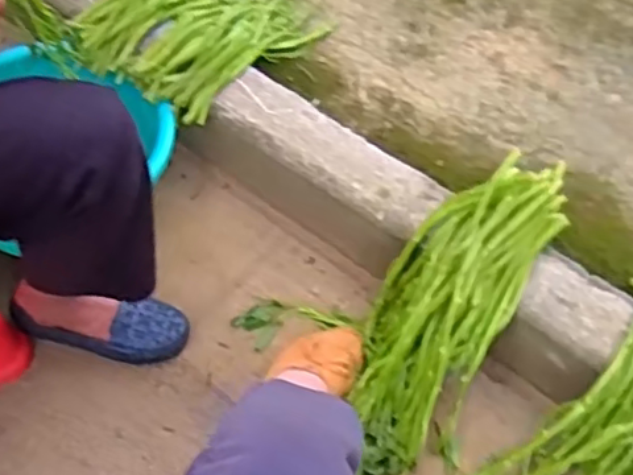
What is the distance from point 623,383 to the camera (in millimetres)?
818

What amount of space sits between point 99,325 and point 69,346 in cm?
7.0

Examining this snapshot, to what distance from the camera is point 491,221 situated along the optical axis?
83.0cm

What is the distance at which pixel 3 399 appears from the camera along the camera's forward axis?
0.902 m

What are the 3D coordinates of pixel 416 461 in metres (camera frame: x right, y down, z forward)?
(0.112, 0.255, 0.871)

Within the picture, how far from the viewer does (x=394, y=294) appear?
0.933 meters

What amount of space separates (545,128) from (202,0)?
534 millimetres

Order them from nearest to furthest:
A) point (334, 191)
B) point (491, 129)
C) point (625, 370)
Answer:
1. point (625, 370)
2. point (334, 191)
3. point (491, 129)

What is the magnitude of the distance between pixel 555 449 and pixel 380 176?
0.377 meters

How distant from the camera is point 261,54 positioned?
1.120 meters

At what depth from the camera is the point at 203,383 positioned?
944 millimetres

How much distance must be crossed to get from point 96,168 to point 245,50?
1.801 ft

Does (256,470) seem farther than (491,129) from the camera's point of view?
No

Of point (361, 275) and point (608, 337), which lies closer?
point (608, 337)

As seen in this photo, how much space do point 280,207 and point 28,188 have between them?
590 millimetres

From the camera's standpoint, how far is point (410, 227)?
93.2 centimetres

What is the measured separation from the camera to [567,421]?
84.2 centimetres

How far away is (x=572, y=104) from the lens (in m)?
1.113

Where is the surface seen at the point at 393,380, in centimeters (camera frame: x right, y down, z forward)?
(8.9, 16.7, 89.1)

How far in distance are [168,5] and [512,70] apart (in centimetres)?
51.2

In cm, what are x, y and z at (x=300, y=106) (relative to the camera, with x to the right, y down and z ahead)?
(-2.4, -17.5, 103.6)

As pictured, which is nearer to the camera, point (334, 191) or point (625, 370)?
point (625, 370)

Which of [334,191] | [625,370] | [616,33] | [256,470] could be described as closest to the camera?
[256,470]
